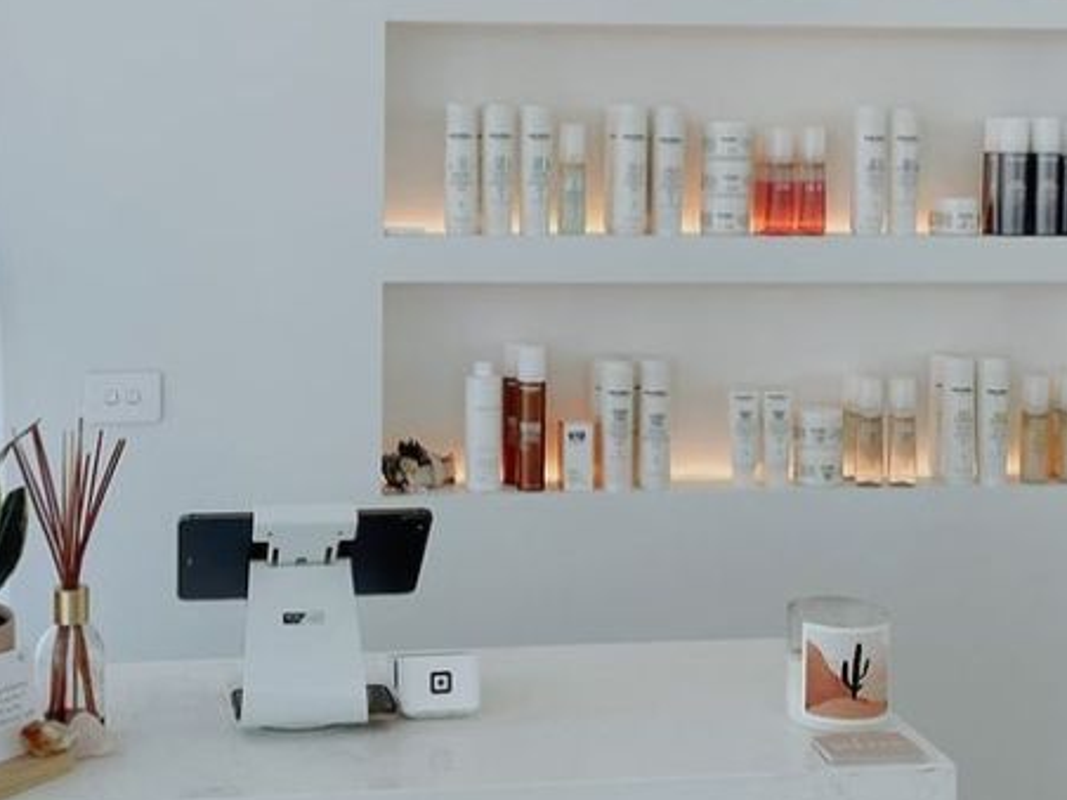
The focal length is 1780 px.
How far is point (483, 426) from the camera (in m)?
2.875
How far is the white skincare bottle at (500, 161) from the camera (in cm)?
285.4
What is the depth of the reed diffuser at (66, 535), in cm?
172.7
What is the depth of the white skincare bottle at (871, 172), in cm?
294.7
